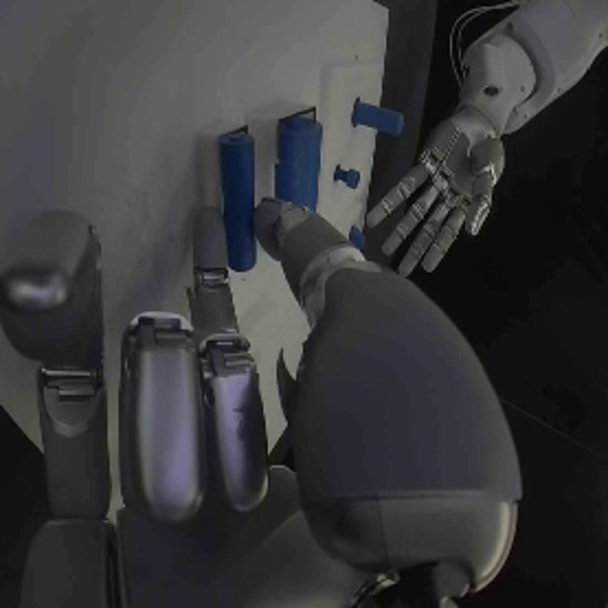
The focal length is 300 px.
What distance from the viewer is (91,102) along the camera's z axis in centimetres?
7.8

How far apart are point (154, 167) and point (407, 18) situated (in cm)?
43.9

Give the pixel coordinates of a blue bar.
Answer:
(238, 194)

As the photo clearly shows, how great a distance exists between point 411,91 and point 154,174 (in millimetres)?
525

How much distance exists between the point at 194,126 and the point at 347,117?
180 mm

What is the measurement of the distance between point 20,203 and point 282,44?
0.158m

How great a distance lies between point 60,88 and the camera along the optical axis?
0.219 ft

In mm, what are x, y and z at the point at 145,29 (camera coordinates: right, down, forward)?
(-60, -88, 86)

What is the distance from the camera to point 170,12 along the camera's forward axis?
0.091 m

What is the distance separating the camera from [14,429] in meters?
0.082

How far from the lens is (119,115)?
90mm

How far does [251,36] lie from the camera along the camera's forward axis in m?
0.133

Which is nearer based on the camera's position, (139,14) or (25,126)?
(25,126)

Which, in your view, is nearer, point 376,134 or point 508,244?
point 376,134

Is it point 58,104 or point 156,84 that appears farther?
point 156,84

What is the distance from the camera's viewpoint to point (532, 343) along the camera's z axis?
67.8cm

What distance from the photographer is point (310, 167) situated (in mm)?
168

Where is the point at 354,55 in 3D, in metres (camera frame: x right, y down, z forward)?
(0.052, -0.184, 0.238)

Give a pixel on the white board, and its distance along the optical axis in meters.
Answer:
[34, 104], 0.061 meters
